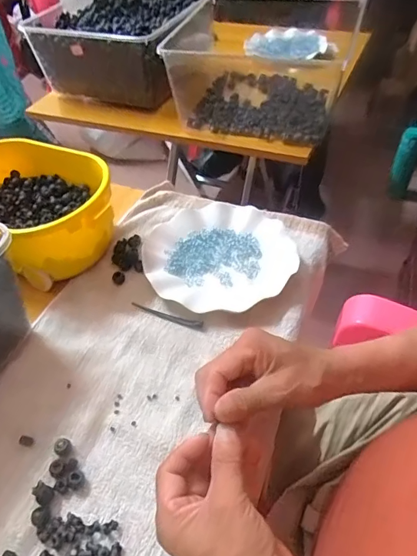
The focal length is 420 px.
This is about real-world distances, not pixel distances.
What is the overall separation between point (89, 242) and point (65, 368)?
150mm

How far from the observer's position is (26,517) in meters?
0.342

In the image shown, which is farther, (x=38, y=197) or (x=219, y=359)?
(x=38, y=197)

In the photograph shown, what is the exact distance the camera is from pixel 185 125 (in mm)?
798

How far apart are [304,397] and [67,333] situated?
0.274 m

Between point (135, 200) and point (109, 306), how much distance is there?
0.724 ft

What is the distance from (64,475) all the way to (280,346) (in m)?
0.223

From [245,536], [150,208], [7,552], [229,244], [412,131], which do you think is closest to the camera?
[245,536]

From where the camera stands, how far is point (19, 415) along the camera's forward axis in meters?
0.407

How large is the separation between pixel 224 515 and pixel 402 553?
0.109 meters

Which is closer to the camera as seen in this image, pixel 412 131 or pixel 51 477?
pixel 51 477

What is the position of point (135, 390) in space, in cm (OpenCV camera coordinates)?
(-7.5, 11.6, 42.5)

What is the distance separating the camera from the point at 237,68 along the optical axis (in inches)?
36.41

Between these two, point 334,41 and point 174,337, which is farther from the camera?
point 334,41

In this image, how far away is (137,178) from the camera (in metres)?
1.668

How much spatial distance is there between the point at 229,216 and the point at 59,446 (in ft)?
1.171

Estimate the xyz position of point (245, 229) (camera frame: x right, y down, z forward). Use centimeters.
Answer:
(4.9, -6.4, 57.0)

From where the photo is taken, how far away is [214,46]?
1.086 meters

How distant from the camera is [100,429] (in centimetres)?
39.6

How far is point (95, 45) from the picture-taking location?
0.766 meters

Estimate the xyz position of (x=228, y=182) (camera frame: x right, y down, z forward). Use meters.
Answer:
(0.066, -0.317, 1.440)

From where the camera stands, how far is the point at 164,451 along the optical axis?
380mm

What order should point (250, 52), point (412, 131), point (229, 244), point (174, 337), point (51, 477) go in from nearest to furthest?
point (51, 477), point (174, 337), point (229, 244), point (250, 52), point (412, 131)
